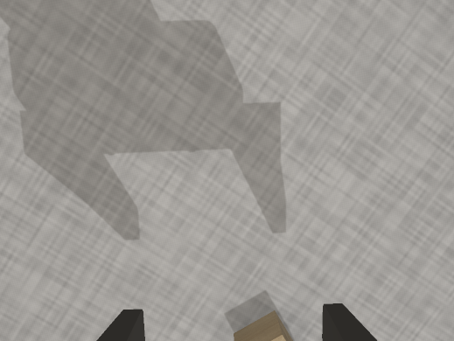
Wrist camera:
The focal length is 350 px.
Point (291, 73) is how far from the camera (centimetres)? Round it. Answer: Maybe 16 centimetres.
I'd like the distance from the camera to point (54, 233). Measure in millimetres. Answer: 169 millimetres.
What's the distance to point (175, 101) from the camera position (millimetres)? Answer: Maybe 164 millimetres.
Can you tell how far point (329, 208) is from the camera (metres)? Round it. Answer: That's 0.17 metres.
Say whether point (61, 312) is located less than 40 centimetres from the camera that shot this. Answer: yes
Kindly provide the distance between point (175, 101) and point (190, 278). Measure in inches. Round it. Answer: Around 3 inches, point to point.
